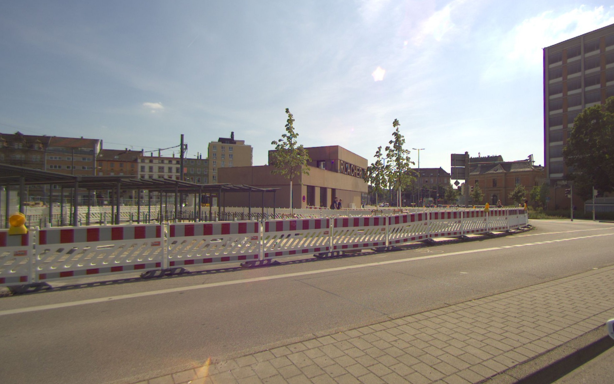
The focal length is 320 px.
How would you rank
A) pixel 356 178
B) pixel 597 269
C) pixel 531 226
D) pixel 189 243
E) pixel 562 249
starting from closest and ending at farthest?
pixel 597 269 < pixel 562 249 < pixel 189 243 < pixel 531 226 < pixel 356 178

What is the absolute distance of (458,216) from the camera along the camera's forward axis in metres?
12.7

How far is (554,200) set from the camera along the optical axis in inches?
2546

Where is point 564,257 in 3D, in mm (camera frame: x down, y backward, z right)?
(1524, -7716, 6265)

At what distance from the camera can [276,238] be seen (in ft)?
40.3

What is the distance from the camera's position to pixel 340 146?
3666 cm

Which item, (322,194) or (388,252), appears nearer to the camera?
(388,252)

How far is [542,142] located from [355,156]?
202 feet

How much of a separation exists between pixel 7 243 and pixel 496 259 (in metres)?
10.0

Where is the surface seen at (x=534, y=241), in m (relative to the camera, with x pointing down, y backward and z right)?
(1.65, -11.18, 8.00)

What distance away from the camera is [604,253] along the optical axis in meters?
8.53

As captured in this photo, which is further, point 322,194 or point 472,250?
point 322,194

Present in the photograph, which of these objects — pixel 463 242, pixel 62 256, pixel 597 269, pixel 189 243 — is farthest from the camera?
pixel 189 243

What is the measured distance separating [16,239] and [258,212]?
19378 mm

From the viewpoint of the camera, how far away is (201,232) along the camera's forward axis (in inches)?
288

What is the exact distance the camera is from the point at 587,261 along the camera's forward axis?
732 cm

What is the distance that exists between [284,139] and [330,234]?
4.87m

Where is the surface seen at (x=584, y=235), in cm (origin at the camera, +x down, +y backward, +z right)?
(166, -1253, 1096)

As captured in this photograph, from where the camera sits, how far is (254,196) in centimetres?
2917

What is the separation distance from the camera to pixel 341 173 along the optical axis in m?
37.0

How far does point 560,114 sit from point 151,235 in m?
93.5

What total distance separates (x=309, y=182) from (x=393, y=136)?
12.3 meters

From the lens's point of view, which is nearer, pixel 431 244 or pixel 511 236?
pixel 431 244
